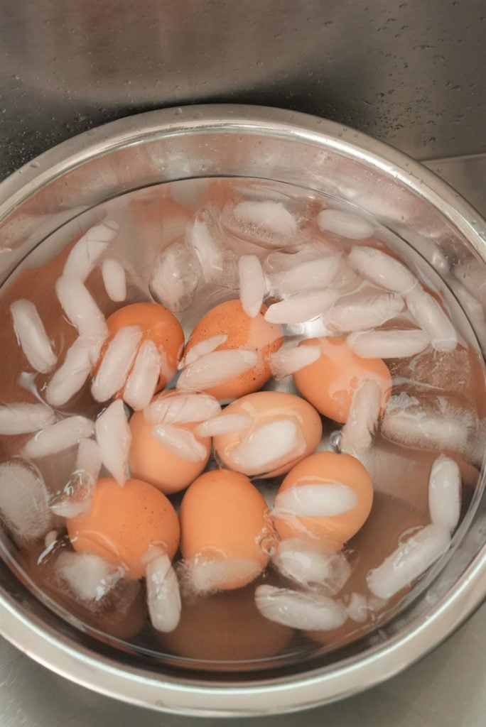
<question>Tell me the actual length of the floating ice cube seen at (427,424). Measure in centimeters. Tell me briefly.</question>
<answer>Best guess, 4.5 centimetres.</answer>
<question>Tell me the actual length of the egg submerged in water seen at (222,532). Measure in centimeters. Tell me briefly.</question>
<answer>Best guess, 5.5 centimetres.</answer>
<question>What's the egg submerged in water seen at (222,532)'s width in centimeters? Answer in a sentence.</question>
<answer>That'd be about 3.8 centimetres.</answer>
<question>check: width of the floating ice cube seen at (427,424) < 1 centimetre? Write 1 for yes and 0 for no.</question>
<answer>0</answer>
